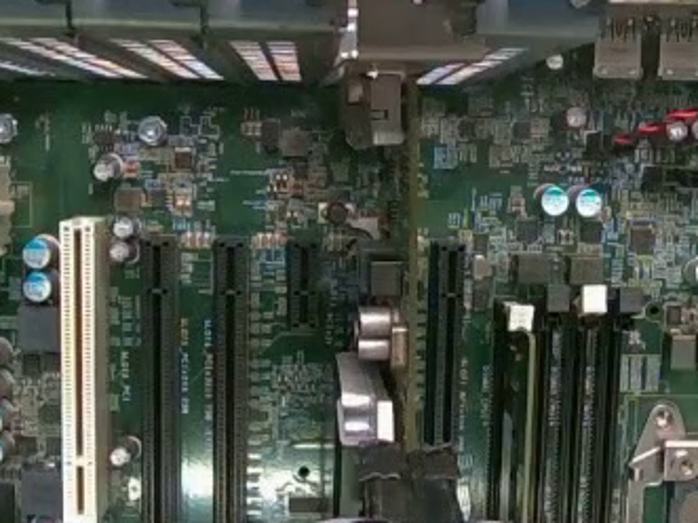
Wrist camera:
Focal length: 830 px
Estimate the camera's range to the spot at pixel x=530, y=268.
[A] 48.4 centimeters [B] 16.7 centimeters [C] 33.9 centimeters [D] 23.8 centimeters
D
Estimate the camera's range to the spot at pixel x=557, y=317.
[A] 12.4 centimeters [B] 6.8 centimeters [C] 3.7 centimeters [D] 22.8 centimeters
D
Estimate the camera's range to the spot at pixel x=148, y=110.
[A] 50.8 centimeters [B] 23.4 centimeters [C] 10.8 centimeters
B
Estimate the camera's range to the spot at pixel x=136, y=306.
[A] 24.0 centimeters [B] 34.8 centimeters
A
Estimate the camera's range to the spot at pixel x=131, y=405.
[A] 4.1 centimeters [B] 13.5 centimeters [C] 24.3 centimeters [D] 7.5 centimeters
C
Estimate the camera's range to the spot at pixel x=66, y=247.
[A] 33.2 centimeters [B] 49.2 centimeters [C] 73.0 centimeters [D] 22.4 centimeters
D
